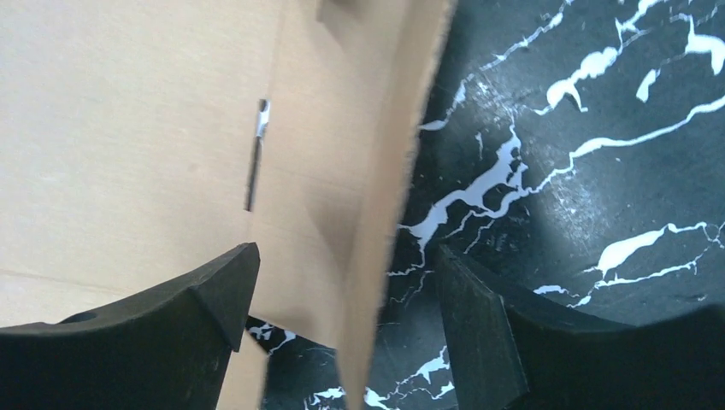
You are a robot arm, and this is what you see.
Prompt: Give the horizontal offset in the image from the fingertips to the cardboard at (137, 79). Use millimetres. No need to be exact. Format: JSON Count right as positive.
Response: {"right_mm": -119}

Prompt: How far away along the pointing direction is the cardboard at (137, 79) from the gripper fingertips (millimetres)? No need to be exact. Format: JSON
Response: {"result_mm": 110}

